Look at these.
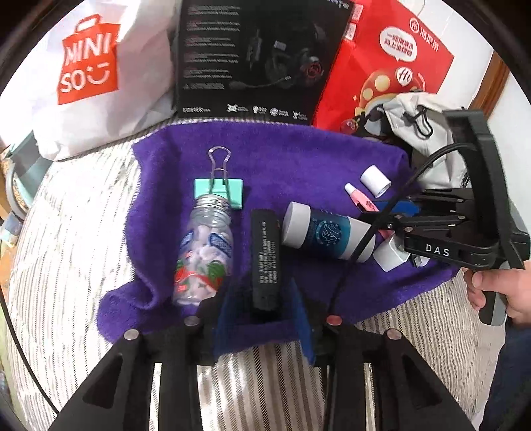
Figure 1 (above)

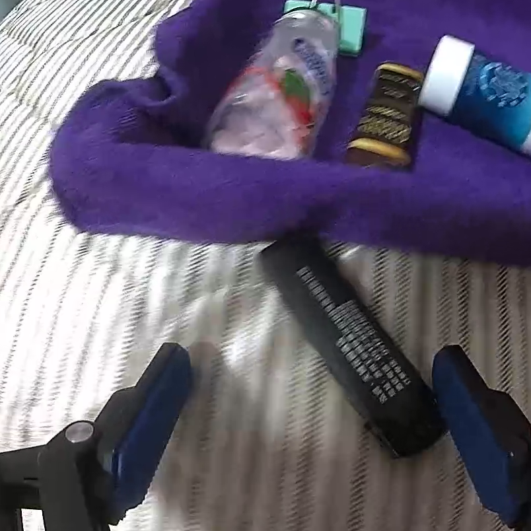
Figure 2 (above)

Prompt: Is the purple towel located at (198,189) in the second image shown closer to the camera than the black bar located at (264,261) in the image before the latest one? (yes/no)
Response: yes

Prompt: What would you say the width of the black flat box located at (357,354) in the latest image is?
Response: about 20 millimetres

